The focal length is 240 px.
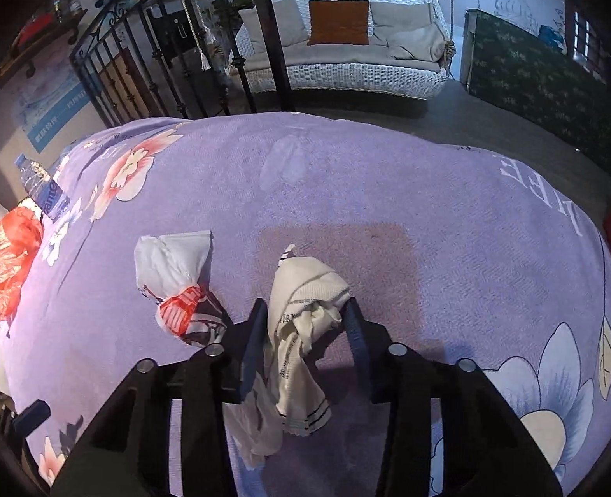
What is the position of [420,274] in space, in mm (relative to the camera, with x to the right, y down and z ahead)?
(58, 13, 111)

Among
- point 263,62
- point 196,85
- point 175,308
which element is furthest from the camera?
point 263,62

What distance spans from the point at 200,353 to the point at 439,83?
110.1 centimetres

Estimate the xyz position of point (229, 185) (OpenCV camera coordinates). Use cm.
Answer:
(-5.6, -4.6, 16.6)

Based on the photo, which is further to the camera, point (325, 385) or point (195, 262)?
point (195, 262)

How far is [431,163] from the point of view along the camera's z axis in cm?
13.2

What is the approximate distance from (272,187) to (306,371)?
0.12m

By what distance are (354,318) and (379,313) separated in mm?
22

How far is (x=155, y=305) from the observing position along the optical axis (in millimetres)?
140

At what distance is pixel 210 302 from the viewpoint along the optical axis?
12.1cm

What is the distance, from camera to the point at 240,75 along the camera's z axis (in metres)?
0.53

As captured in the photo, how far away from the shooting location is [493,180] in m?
0.12

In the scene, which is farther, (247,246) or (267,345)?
(247,246)

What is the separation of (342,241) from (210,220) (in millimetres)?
91

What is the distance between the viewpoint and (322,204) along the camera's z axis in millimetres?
140

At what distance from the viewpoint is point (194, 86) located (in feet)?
2.04

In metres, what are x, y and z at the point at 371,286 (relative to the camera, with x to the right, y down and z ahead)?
(0.033, 0.019, 0.116)

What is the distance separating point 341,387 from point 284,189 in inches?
4.75

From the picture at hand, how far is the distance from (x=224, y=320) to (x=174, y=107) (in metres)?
1.03

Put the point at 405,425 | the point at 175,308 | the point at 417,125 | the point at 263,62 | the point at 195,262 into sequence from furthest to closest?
1. the point at 417,125
2. the point at 263,62
3. the point at 195,262
4. the point at 175,308
5. the point at 405,425

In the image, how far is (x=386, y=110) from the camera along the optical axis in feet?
3.69

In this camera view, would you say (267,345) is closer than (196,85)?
Yes

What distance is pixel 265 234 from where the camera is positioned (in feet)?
0.46
